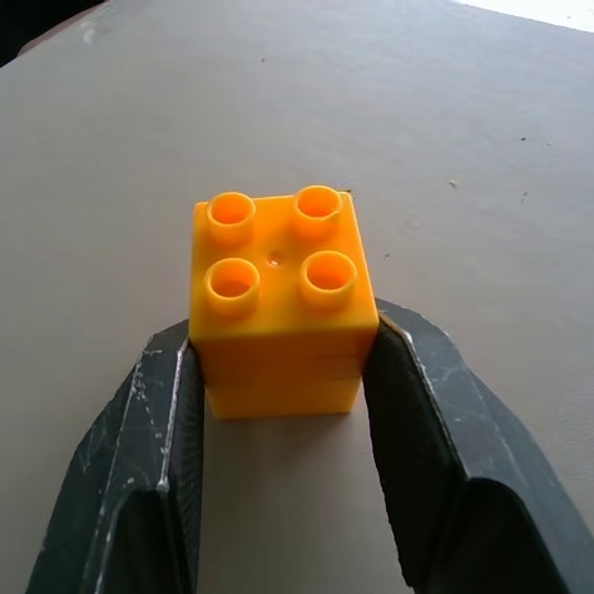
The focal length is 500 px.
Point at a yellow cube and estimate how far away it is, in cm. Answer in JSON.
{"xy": [277, 302], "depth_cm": 8.5}
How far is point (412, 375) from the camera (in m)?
0.071
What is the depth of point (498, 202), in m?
0.144
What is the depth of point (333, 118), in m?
0.178
